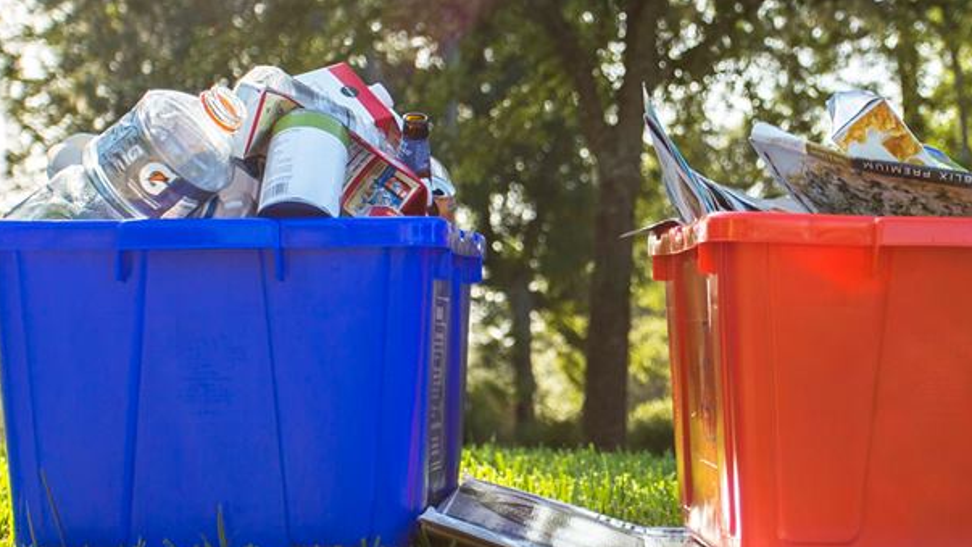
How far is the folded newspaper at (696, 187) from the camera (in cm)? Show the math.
Edge pixels: (644, 97), (804, 212)
Actual size ≈ 41.7 cm
Apparent size = √((804 - 644)² + (212 - 97)²) = 197 px
Focal length ≈ 1460 px
Depth = focal length × actual size / apparent size = 1460 × 41.7 / 197 = 309.0 cm
